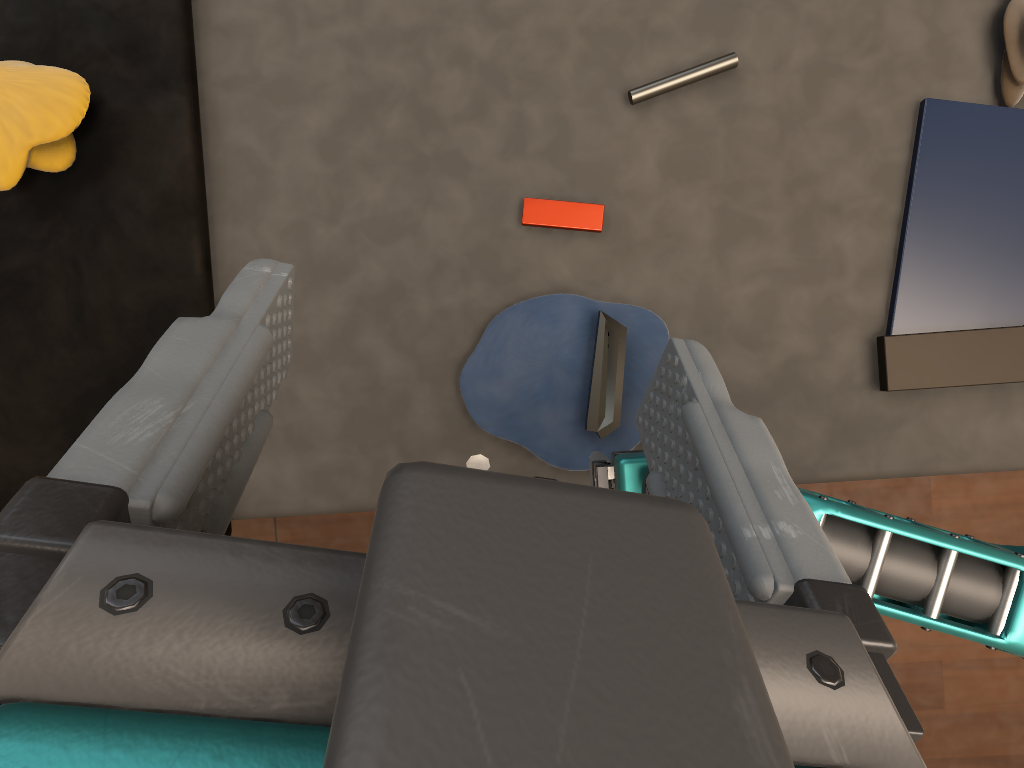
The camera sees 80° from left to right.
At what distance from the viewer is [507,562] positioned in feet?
0.160

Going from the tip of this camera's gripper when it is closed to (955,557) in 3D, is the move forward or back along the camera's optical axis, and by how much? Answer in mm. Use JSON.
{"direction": "forward", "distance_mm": 193}

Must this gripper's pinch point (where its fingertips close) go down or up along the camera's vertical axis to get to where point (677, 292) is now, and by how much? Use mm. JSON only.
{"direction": "up", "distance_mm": 93}

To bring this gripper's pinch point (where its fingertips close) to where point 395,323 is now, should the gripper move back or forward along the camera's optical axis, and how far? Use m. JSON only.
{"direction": "forward", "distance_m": 0.538}

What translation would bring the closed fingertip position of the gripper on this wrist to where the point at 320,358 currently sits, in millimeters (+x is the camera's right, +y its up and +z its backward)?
(-211, 20, -542)

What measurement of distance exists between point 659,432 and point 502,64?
65.2 cm

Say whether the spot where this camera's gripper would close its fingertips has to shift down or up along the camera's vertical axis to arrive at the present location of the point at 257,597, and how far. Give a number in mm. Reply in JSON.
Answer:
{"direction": "down", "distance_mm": 32}

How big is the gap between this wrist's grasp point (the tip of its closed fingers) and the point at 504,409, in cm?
51.8

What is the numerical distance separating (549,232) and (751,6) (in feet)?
1.087

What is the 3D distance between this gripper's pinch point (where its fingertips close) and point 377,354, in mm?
559

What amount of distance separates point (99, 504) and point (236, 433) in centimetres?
4.0

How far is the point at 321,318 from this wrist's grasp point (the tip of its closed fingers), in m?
0.584

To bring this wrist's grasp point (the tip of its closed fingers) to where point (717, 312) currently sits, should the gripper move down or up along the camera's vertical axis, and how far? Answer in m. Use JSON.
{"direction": "up", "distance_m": 0.070}

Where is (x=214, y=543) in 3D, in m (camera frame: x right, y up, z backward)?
(-0.033, -0.018, -0.069)

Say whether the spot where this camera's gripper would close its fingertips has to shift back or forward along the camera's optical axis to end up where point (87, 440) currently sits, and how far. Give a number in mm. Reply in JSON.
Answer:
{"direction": "back", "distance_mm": 70}

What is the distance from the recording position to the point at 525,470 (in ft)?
2.270

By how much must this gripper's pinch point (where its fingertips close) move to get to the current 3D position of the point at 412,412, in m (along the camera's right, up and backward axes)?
(-0.105, -0.042, -0.539)

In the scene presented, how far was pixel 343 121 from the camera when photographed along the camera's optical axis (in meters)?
0.695

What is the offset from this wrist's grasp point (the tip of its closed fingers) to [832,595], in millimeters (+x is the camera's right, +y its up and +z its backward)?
(58, -42, 63)

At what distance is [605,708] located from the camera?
41 millimetres
